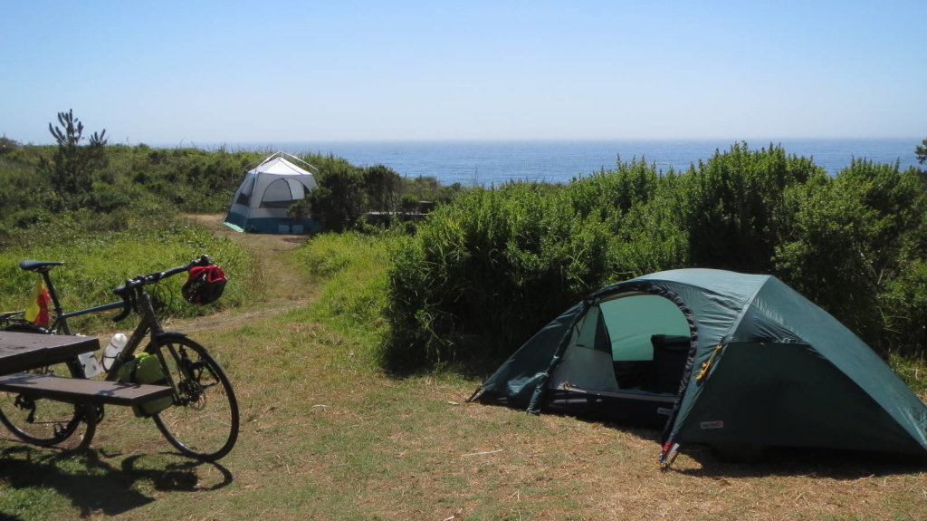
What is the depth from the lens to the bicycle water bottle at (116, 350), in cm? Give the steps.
Edges: (125, 333), (103, 369)
True size across the view ≈ 31.2 cm
Size in pixels = √((125 − 103)² + (369 − 333)²) = 42 px
Focal length ≈ 710 px
Distance = focal length × true size / size in pixels = 710 × 31.2 / 42 = 527.4 cm
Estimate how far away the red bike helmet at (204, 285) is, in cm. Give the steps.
Edges: (182, 286), (225, 286)
True size across the view ≈ 28.9 cm
Size in pixels = 225 − 182 = 43 px
Distance = focal length × true size / size in pixels = 710 × 28.9 / 43 = 477.2 cm
